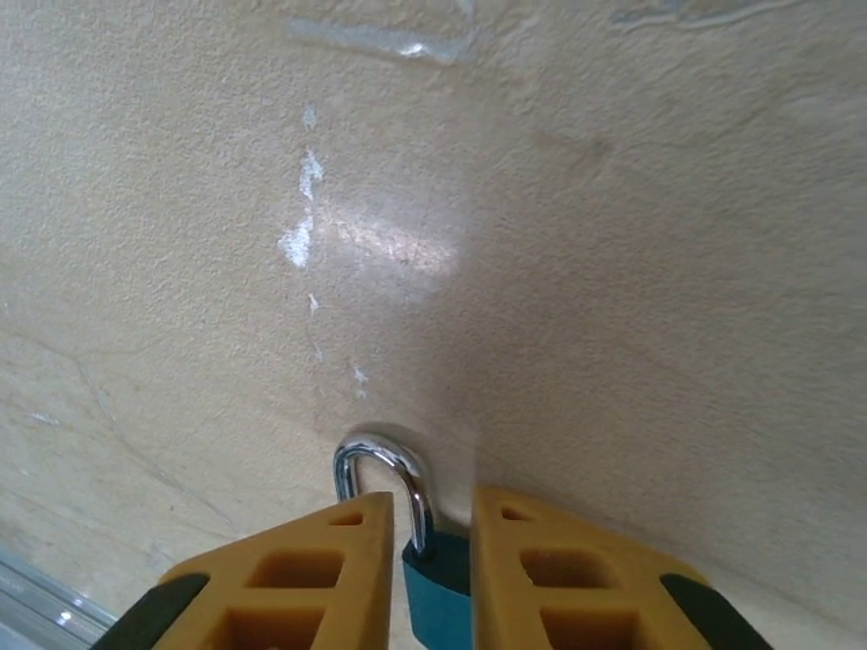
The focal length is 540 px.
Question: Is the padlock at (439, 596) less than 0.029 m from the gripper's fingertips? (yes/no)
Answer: yes

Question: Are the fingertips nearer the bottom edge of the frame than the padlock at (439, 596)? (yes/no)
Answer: no

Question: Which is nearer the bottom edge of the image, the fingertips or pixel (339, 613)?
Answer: pixel (339, 613)

